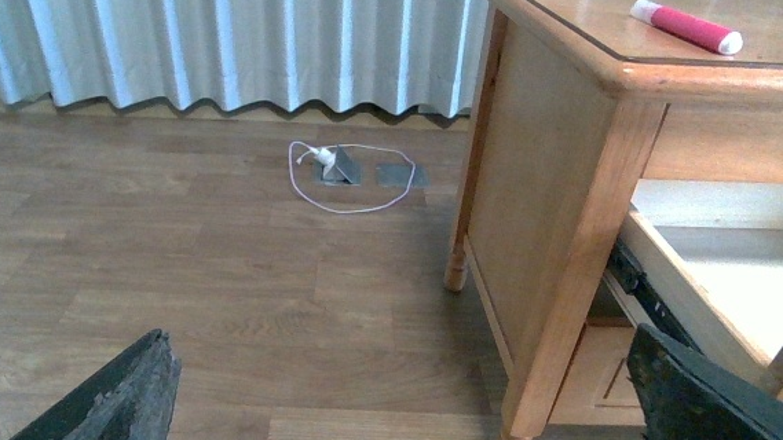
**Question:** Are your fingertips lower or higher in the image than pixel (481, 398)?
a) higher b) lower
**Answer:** a

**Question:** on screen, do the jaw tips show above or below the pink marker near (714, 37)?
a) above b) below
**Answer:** b

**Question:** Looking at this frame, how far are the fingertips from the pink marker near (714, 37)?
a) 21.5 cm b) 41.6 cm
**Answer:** b

